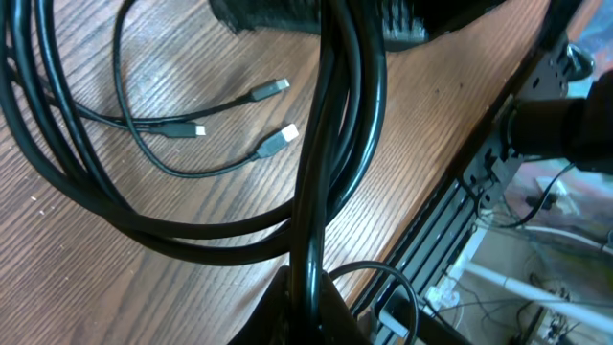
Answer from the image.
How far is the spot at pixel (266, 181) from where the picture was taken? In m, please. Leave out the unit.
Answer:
0.278
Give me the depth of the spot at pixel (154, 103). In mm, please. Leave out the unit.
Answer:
235
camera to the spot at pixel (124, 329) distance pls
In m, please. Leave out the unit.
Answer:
0.245
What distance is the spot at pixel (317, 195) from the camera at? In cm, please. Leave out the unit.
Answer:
7.8
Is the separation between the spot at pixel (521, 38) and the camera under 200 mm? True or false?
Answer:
false
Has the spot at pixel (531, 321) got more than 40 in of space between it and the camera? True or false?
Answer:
true
